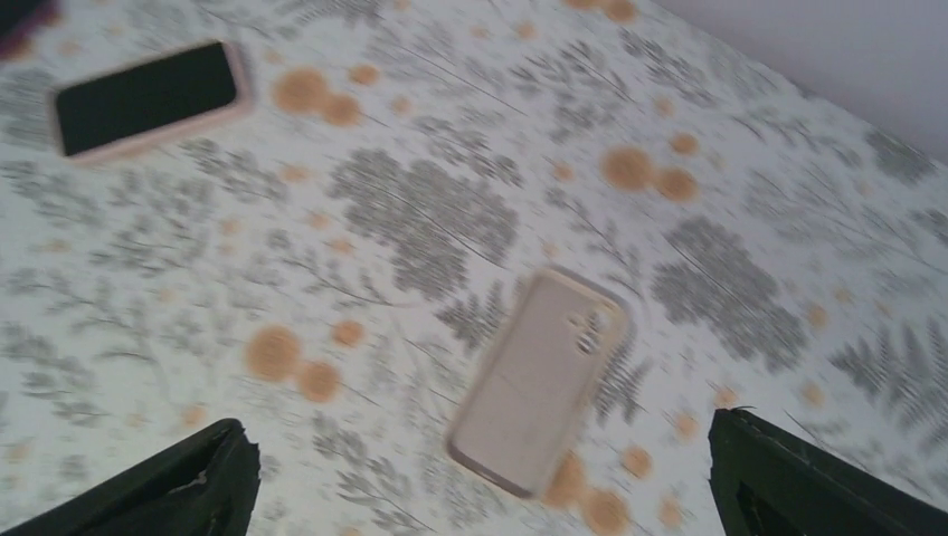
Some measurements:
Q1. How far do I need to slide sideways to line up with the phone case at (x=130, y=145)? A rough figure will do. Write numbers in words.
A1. left by twenty-nine centimetres

